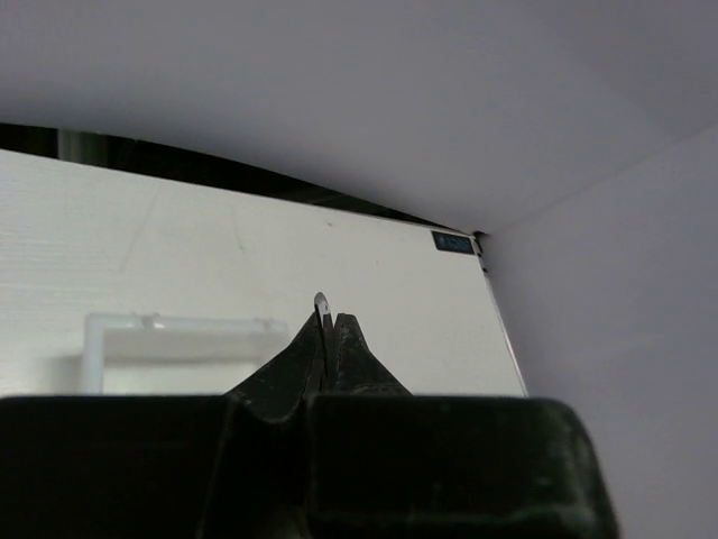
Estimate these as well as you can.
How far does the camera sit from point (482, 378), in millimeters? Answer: 625 mm.
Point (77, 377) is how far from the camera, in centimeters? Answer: 31.2 cm.
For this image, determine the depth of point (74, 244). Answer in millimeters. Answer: 346 mm.
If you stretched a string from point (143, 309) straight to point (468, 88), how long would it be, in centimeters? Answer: 36.9 cm.
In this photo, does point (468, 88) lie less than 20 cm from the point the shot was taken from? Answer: Nope.
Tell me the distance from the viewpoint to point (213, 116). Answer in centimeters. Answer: 42.0 cm.
